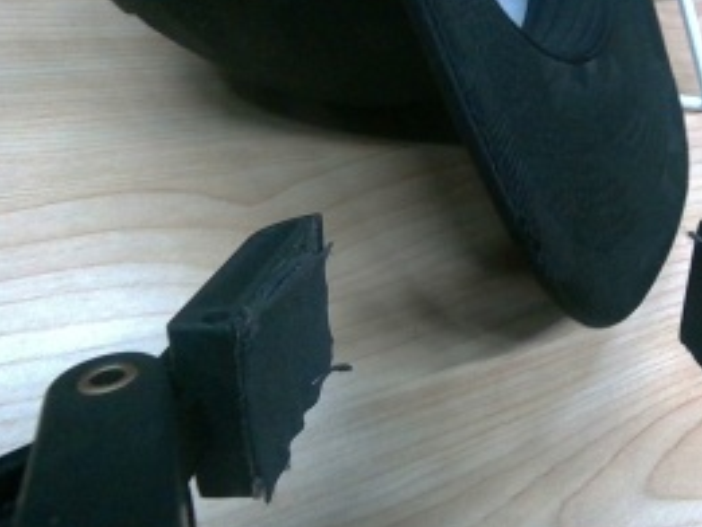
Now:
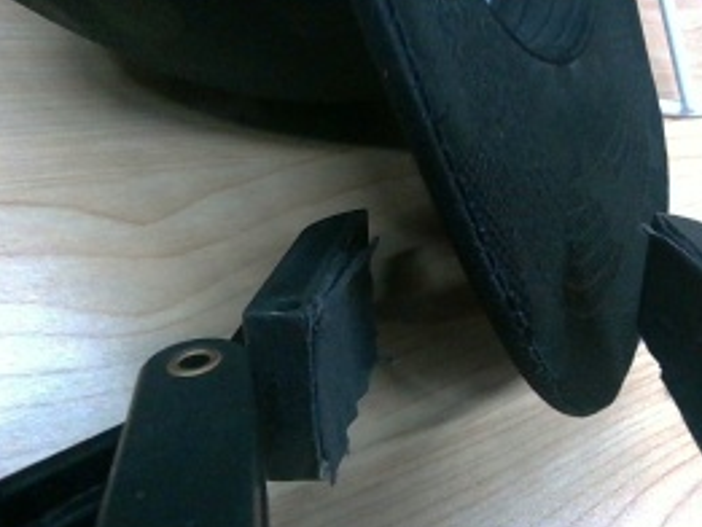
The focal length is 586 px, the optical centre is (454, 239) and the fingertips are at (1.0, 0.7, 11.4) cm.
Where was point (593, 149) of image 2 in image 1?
[611, 136]
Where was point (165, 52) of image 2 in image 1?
[273, 71]
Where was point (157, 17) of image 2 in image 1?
[271, 45]
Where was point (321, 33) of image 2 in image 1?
[390, 45]
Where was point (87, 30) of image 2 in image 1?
[219, 58]
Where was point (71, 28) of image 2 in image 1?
[207, 57]
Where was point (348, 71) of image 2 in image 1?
[409, 74]
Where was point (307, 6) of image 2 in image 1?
[381, 25]
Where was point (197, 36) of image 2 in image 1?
[301, 52]
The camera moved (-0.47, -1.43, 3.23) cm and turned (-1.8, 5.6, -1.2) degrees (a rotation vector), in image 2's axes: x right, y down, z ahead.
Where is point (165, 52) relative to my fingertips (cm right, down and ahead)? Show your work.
In image 1: (273, 71)
Lens distortion: small
With the camera's turn undone = (273, 71) rotated by (1.8, -5.6, 1.2) degrees = (210, 40)
Shift in x = 210 - 165 = 45 px
Pixels from centre = 210 - 454 = -244 px
Depth = (focal length · move right - pixels from centre · move ahead) / shift = (586 · (-0.47) - (-244) · 3.23) / 45 = (-275.42 - (-788.12)) / 45 = 512.7 / 45 = 11.4 cm
Right of the camera = (x - centre x) · depth / focal length = (165 - 454) · 11.4 / 586 = -5.6 cm
Down from the camera = (y - centre y) · depth / focal length = (52 - 239) · 11.4 / 586 = -3.6 cm
Offset = (right, down, depth) - fingertips = (-5.6, -3.6, 11.4) - (1.0, 0.7, 11.4) = (-6.6, -4.3, 0.0) cm
Is that point where the fingertips would close? no
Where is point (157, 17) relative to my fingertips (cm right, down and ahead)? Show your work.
In image 1: (271, 45)
Lens distortion: small
With the camera's turn undone = (271, 45) rotated by (1.8, -5.6, 1.2) degrees = (208, 12)
Shift in x = 208 - 157 = 51 px
Pixels from centre = 208 - 454 = -246 px
Depth = (focal length · move right - pixels from centre · move ahead) / shift = (586 · (-0.47) - (-246) · 3.23) / 51 = (-275.42 - (-794.58)) / 51 = 519.16 / 51 = 10.2 cm
Right of the camera = (x - centre x) · depth / focal length = (157 - 454) · 10.2 / 586 = -5.2 cm
Down from the camera = (y - centre y) · depth / focal length = (17 - 239) · 10.2 / 586 = -3.9 cm
Offset = (right, down, depth) - fingertips = (-5.2, -3.9, 10.2) - (1.0, 0.7, 11.4) = (-6.2, -4.6, -1.2) cm
Is that point where the fingertips would close? no
